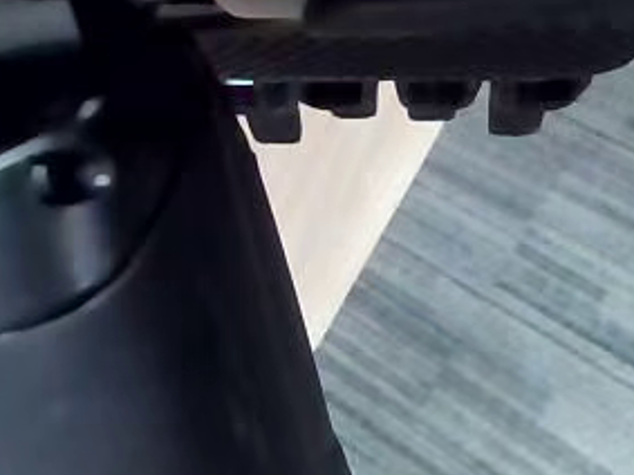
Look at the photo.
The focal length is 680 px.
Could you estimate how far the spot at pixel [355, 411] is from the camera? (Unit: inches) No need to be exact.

27 inches.

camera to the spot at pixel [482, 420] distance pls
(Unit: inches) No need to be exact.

25 inches.

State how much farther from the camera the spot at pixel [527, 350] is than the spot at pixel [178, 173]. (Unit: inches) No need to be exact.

23 inches.

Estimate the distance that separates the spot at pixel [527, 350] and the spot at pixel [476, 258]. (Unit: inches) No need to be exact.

4 inches.

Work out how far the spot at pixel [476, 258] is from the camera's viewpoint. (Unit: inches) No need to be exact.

26 inches.

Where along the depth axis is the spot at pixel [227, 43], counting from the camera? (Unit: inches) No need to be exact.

3 inches.

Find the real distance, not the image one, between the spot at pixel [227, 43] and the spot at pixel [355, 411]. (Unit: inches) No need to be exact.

25 inches.

